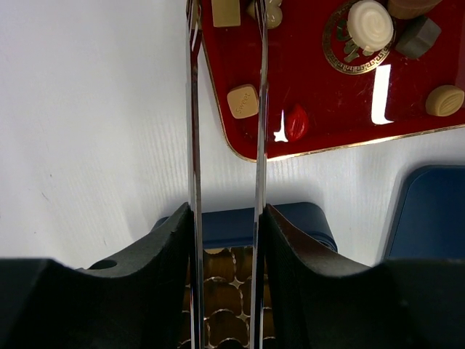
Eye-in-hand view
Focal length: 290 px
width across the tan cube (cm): 2.4
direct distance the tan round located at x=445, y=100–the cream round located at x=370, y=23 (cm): 8.5
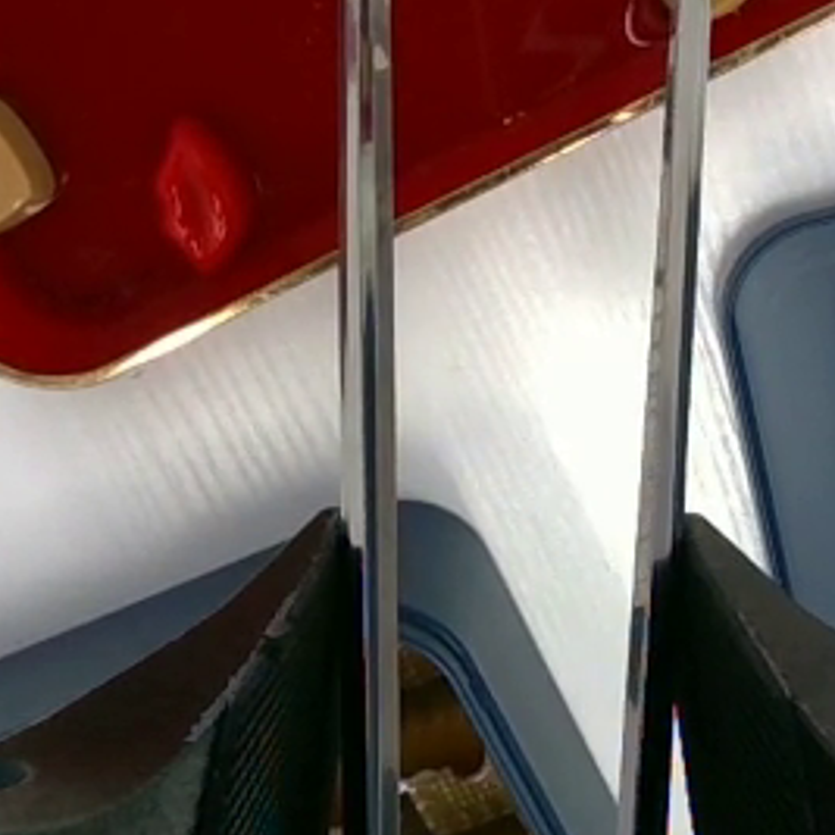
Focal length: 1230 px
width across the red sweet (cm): 2.4
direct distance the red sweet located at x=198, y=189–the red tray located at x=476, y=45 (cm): 6.6
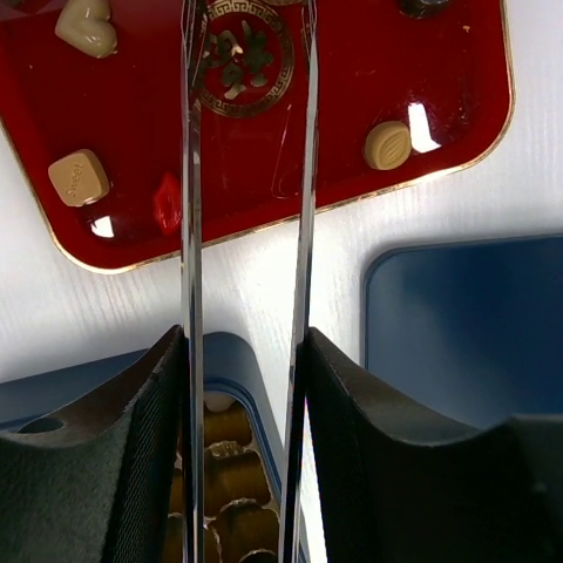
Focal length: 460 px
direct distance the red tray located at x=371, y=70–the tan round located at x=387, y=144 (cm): 3.9
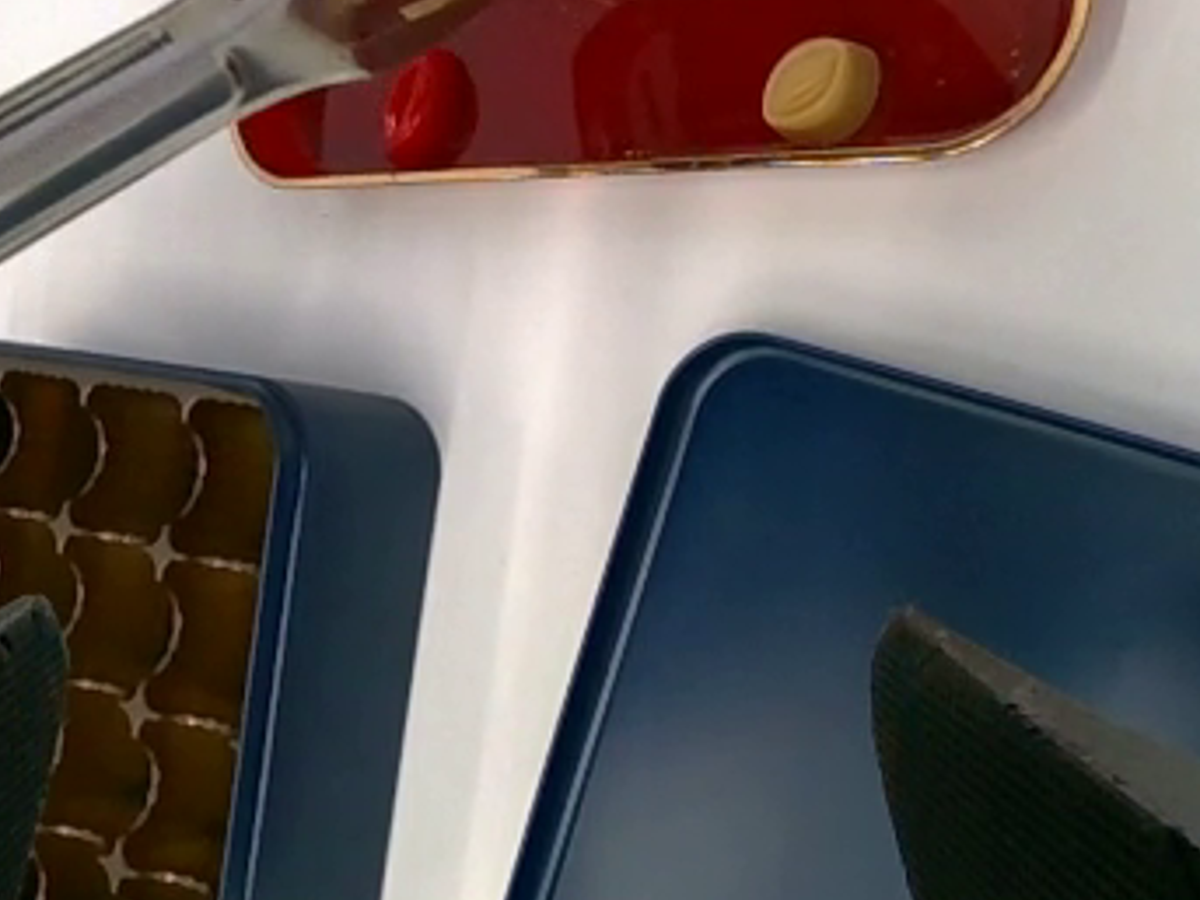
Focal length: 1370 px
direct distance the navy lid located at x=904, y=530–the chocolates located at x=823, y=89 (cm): 9.7
